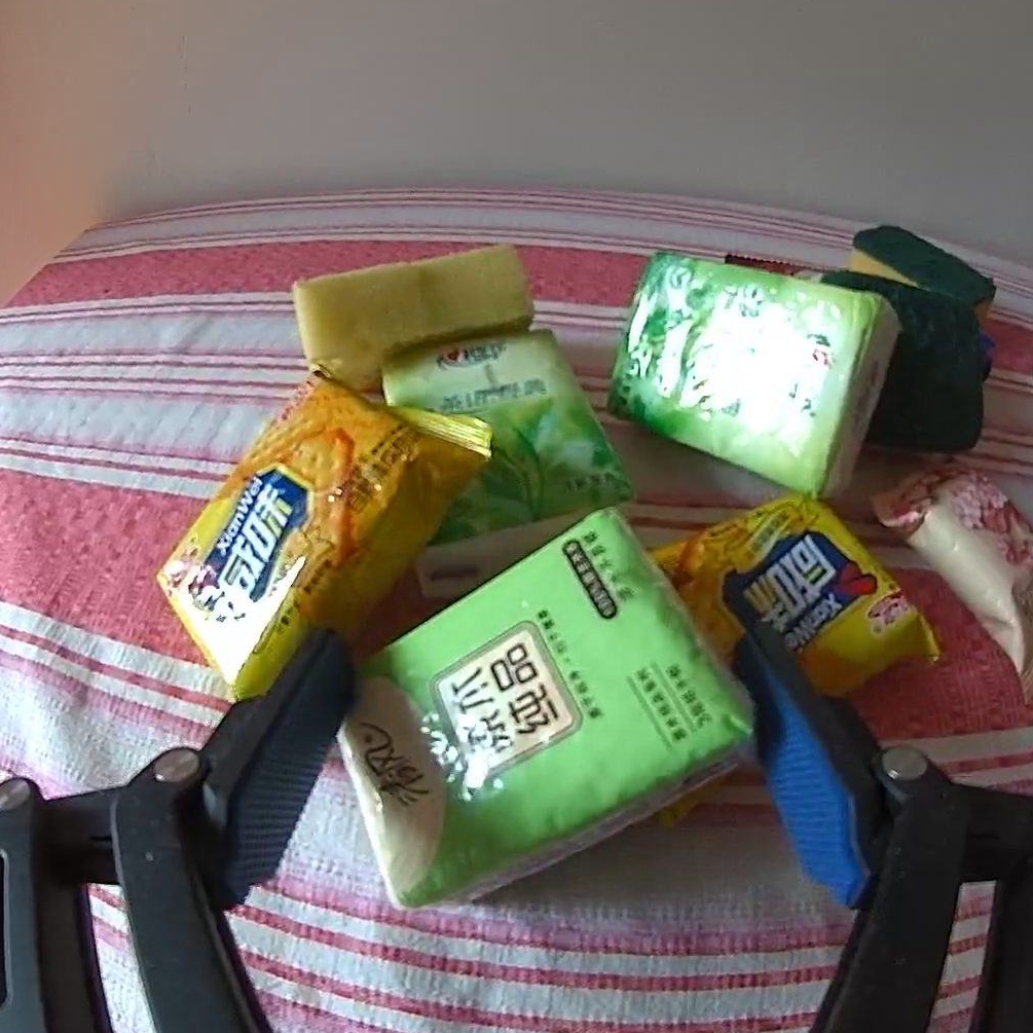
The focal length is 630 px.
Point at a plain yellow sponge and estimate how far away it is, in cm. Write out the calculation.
Position in the image: (412, 301)
Opposite edges: (300, 343), (531, 299)
Apparent size = √((531 − 300)² + (343 − 299)²) = 235 px
True size ≈ 6.6 cm
Distance = focal length × true size ÷ apparent size = 630 × 6.6 ÷ 235 = 17.7 cm
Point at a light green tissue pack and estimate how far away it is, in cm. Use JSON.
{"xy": [547, 698], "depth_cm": 9.7}
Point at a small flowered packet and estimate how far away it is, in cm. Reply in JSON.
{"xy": [979, 555], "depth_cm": 13.7}
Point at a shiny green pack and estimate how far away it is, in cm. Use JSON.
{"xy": [753, 370], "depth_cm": 15.1}
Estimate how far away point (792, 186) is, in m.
0.336
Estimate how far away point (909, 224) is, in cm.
34.1
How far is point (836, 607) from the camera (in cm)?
12.8
